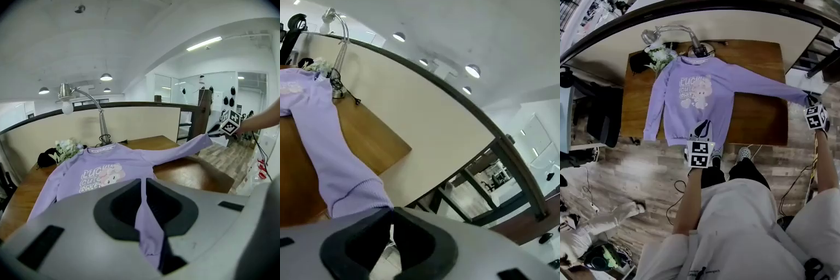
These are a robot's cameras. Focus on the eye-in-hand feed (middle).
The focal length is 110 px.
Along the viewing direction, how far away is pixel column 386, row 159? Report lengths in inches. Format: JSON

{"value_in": 12}

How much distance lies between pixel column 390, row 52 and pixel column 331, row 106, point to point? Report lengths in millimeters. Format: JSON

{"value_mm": 361}

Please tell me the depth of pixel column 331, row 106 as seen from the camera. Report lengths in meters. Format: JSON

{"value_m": 0.30}

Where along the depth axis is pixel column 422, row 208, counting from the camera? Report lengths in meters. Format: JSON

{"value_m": 0.63}

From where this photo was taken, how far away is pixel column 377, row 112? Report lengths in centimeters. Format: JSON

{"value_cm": 48}

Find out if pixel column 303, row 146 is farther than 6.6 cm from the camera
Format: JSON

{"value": true}

